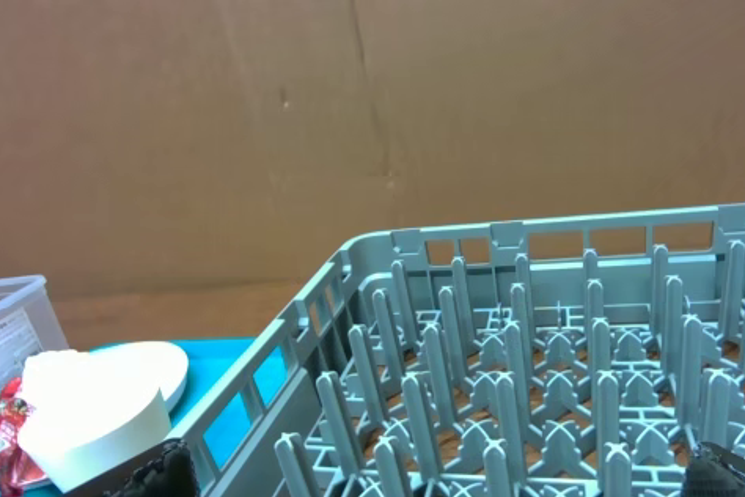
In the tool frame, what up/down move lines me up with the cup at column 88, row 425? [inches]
5.1 inches down.
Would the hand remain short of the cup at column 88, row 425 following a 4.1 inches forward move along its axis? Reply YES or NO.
YES.
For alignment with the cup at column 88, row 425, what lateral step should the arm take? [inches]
8.2 inches left.
